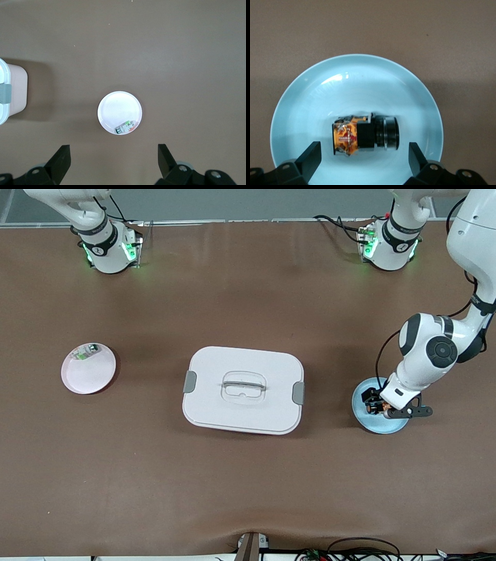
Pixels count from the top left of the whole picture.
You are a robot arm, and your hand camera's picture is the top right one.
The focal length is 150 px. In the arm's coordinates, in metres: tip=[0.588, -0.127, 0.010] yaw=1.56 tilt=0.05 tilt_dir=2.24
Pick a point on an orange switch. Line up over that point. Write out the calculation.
Orange switch: pixel (365, 135)
Going straight down, the gripper lands at: (364, 150)
Gap right in the picture ≈ 0.002 m
Gap up in the picture ≈ 0.023 m
Picture right, in the arm's axes = (cos(yaw), sin(yaw)) = (cos(1.56), sin(1.56)) = (0.011, 1.000)
Picture up, in the arm's axes = (-sin(yaw), cos(yaw)) = (-1.000, 0.011)
Move = gap right * picture right + gap up * picture up = 0.002 * (0.011, 1.000) + 0.023 * (-1.000, 0.011) = (-0.023, 0.002) m
Target = tip + move = (0.588, -0.127) + (-0.023, 0.002) = (0.565, -0.125) m
Distance to move = sqrt((-0.023)^2 + 0.002^2) = 0.023 m
Lined up before moving (within 0.02 m)? 0.023 >= 0.02, so no
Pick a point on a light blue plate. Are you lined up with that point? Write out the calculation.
Light blue plate: pixel (357, 77)
Going straight down, the gripper lands at: (364, 150)
Gap right in the picture ≈ -0.006 m
Gap up in the picture ≈ 0.081 m
Picture right, in the arm's axes = (cos(yaw), sin(yaw)) = (cos(1.56), sin(1.56)) = (0.011, 1.000)
Picture up, in the arm's axes = (-sin(yaw), cos(yaw)) = (-1.000, 0.011)
Move = gap right * picture right + gap up * picture up = -0.006 * (0.011, 1.000) + 0.081 * (-1.000, 0.011) = (-0.081, -0.005) m
Target = tip + move = (0.588, -0.127) + (-0.081, -0.005) = (0.507, -0.132) m
Distance to move = sqrt((-0.081)^2 + (-0.005)^2) = 0.081 m
Lined up (within 0.02 m)? 0.081 >= 0.02, so no
